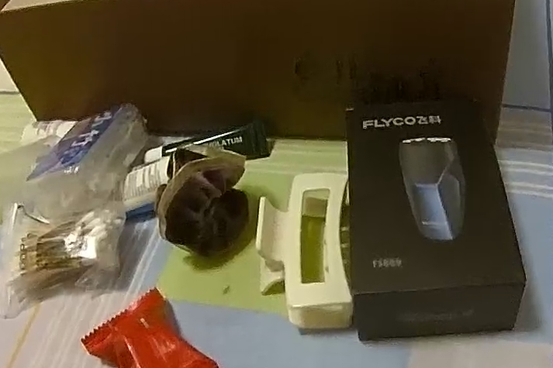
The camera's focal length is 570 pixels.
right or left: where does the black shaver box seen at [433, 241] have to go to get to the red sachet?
left

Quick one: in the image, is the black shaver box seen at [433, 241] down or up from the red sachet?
up

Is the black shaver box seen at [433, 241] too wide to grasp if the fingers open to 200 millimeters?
no

